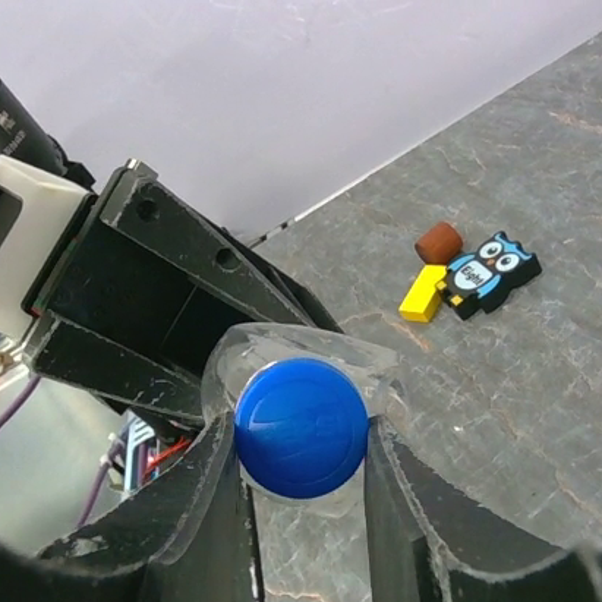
### If the wrist camera rolled 180 degrees about its lens axis, on which side of the smooth round blue cap at (x=299, y=418) would the yellow block at (x=421, y=303) appear, right or left?
A: left B: right
A

### To tow the yellow block at (x=421, y=303) over to the smooth round blue cap at (x=299, y=418), which way should the robot drag it, left or right?
A: left B: right
A

